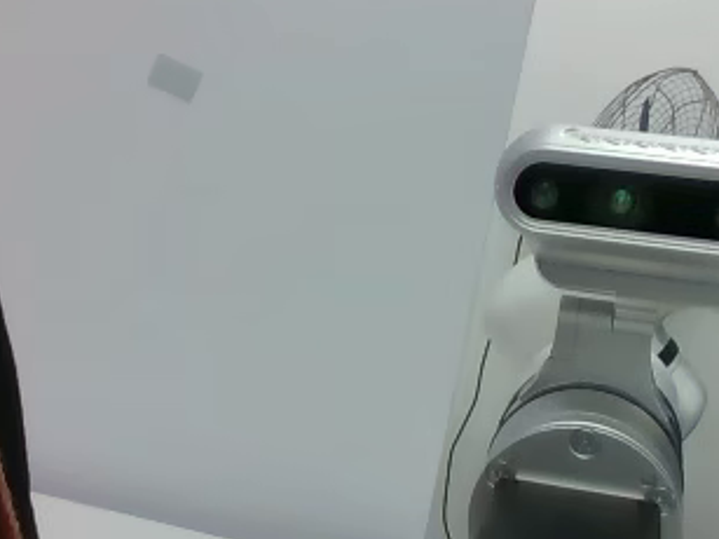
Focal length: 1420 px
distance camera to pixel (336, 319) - 86.3 cm
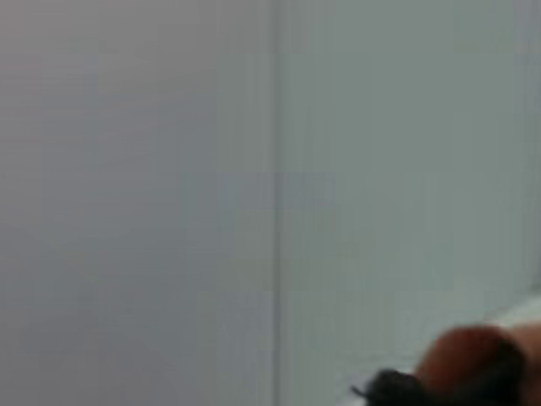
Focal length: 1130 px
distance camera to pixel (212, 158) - 61.3 cm
